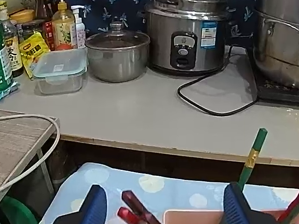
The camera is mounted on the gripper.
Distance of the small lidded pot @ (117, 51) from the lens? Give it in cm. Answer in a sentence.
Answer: The picture puts the small lidded pot @ (117, 51) at a depth of 74.1 cm.
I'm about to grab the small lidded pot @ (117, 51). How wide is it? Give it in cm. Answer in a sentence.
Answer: To fit around the small lidded pot @ (117, 51), the fingers should spread 17.6 cm.
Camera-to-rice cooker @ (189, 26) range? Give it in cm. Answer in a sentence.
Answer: The rice cooker @ (189, 26) sits 73.1 cm from the camera.
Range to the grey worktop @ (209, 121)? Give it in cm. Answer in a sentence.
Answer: The distance between the camera and the grey worktop @ (209, 121) comes out to 63.1 cm.
